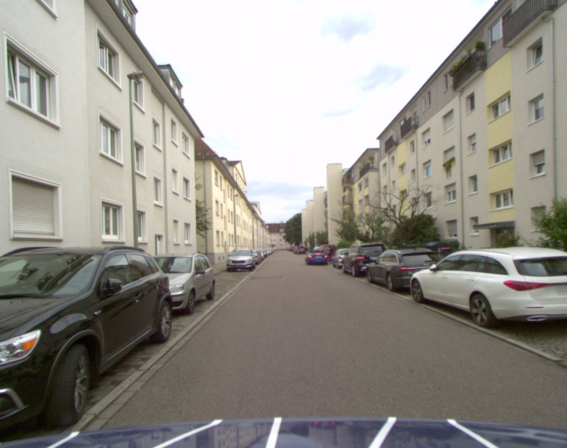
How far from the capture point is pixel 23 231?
8.21 meters

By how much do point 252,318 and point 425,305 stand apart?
4613 millimetres

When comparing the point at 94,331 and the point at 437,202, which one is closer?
the point at 94,331

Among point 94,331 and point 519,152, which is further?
point 519,152

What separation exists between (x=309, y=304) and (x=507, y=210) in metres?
15.8

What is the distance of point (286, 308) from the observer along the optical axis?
9.15 metres

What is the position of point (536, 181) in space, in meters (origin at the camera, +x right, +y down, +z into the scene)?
(12.76, -2.08, 17.44)

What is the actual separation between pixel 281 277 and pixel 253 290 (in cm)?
563

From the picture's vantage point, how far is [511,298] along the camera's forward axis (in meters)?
5.69

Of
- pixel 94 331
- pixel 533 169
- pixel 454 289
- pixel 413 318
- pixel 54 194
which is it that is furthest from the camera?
pixel 533 169

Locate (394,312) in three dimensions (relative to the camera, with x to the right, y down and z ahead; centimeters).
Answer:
(289, 231, 865)

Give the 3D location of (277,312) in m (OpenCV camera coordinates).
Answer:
(-0.16, 2.31, 8.58)

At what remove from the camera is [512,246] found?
17.6 meters

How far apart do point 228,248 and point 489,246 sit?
2758 cm

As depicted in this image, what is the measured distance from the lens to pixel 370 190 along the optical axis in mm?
49253

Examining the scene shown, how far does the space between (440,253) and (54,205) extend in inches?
664

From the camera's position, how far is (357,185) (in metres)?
57.7

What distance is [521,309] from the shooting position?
5.51m

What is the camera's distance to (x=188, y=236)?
24.0 meters

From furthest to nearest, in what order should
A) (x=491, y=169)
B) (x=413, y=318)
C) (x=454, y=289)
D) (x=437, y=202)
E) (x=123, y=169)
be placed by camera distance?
(x=437, y=202), (x=491, y=169), (x=123, y=169), (x=413, y=318), (x=454, y=289)

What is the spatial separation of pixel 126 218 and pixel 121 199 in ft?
2.71

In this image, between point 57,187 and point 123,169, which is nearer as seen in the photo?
point 57,187

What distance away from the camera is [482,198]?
868 inches
